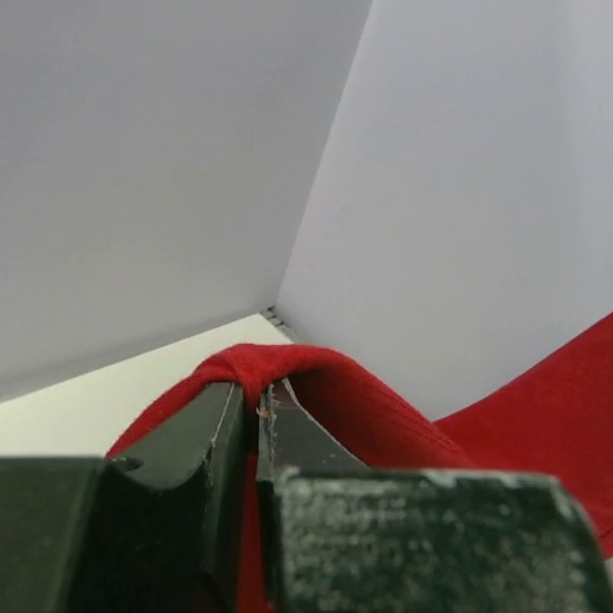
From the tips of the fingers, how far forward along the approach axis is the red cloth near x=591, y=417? 5.5cm
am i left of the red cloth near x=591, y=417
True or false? true
